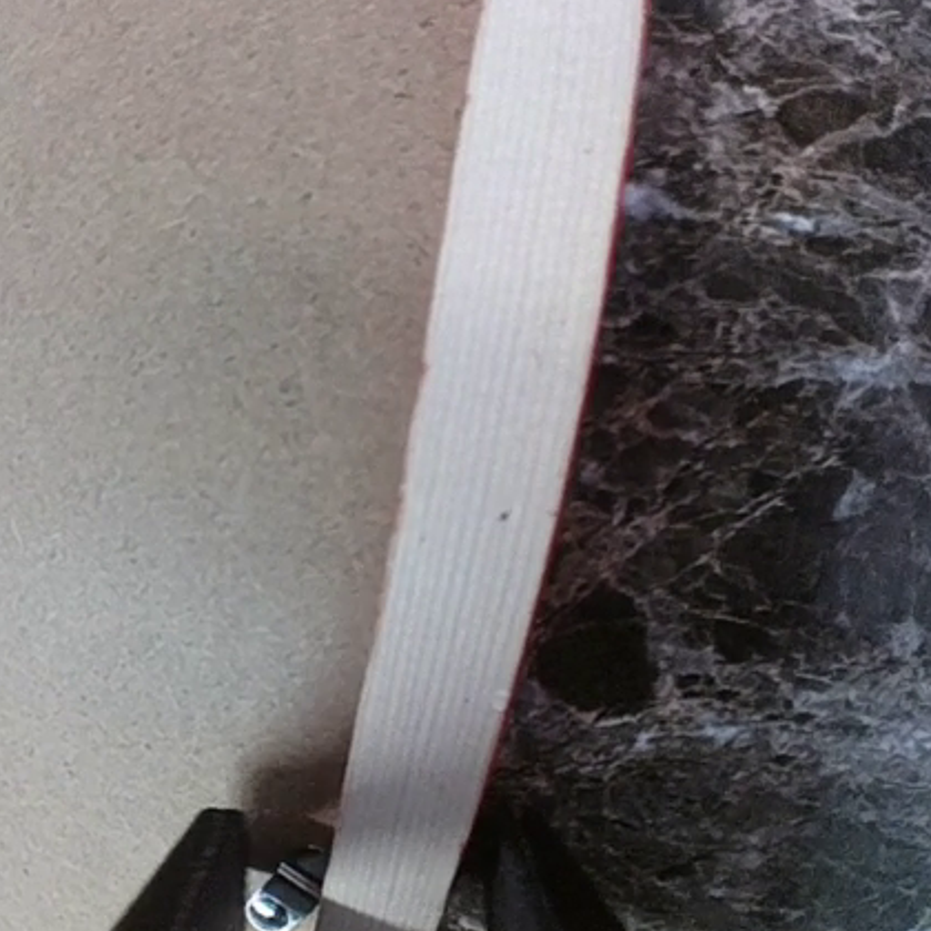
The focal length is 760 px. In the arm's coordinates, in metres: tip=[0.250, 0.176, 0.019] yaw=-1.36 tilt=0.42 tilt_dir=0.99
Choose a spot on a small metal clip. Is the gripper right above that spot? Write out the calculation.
Small metal clip: pixel (289, 896)
Where the gripper would land: (368, 841)
Offset right in the image ≈ -0.012 m
Offset up in the image ≈ -0.014 m
Image right, in the arm's axes = (cos(yaw), sin(yaw)) = (cos(-1.36), sin(-1.36)) = (0.209, -0.978)
Image up, in the arm's axes = (-sin(yaw), cos(yaw)) = (0.978, 0.209)
Move = offset right × image right + offset up × image up = -0.012 × (0.209, -0.978) + (-0.014) × (0.978, 0.209) = (-0.016, 0.009) m
New position = tip + move = (0.250, 0.176) + (-0.016, 0.009) = (0.234, 0.185) m
Length of the move = √((-0.016)² + 0.009²) = 0.018 m
Lined up (within 0.02 m)? 0.018 < 0.02, so yes
